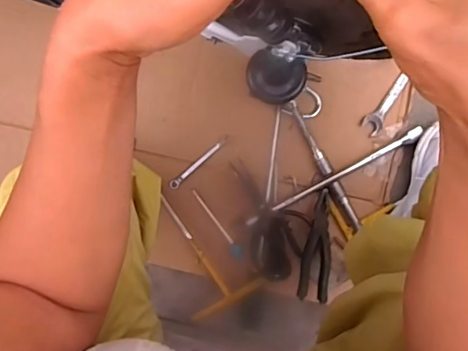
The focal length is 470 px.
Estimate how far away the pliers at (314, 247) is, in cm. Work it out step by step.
Opposite edges: (327, 200), (317, 299)
Real size parallel to the image plane ≈ 17.0 cm
Apparent size = √((327 - 317)² + (299 - 200)²) = 100 px
Distance from the camera = focal length × real size / apparent size = 470 × 17.0 / 100 = 79.9 cm
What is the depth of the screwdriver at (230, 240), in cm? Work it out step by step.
Opposite edges: (191, 191), (243, 255)
Real size parallel to the image plane ≈ 14.9 cm
Apparent size = √((243 - 191)² + (255 - 191)²) = 82 px
Distance from the camera = focal length × real size / apparent size = 470 × 14.9 / 82 = 85.4 cm
